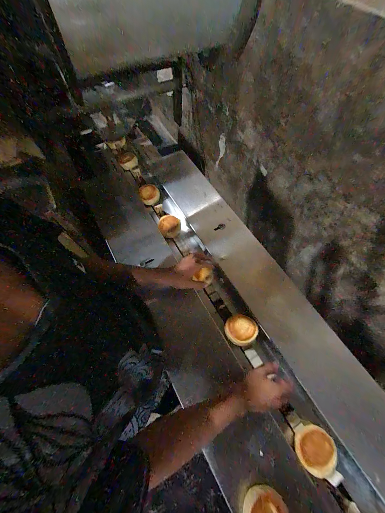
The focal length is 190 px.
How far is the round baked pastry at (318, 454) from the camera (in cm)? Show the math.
Endpoints: (315, 425), (316, 477)
Physical span ≈ 11.5 cm
Apparent span = √((316 − 315)² + (477 − 425)²) = 52 px
Distance from the camera = focal length × physical span ÷ apparent span = 190 × 11.5 ÷ 52 = 42.0 cm
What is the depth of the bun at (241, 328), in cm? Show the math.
Endpoints: (224, 330), (258, 330)
Physical span ≈ 9.4 cm
Apparent span = 258 − 224 = 34 px
Distance from the camera = focal length × physical span ÷ apparent span = 190 × 9.4 ÷ 34 = 52.5 cm
